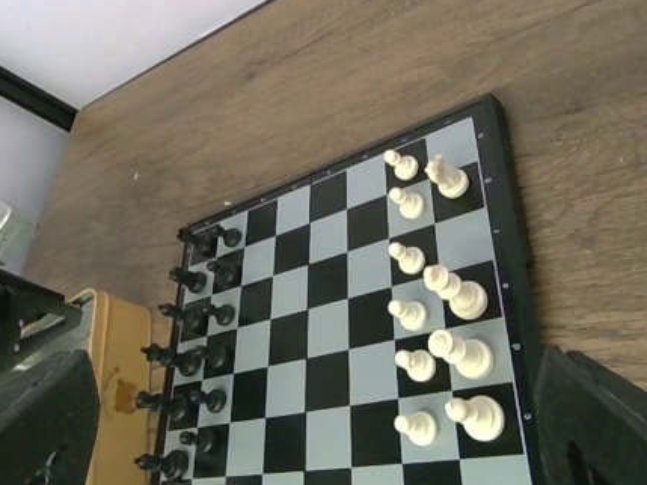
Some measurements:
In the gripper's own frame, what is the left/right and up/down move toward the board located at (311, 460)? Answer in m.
0.001 m to the left, then 0.214 m down
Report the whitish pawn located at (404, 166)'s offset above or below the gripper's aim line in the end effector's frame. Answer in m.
0.081 m down
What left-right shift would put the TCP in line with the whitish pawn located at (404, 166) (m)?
0.057 m to the right
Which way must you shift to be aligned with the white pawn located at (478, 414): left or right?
Right
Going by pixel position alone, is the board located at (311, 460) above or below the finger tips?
Below
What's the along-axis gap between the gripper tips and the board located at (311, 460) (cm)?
15.9 cm
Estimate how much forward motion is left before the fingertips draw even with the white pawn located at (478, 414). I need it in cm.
12.6 cm
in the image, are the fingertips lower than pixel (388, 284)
Yes
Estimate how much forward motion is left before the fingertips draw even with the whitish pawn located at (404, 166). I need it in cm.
26.7 cm
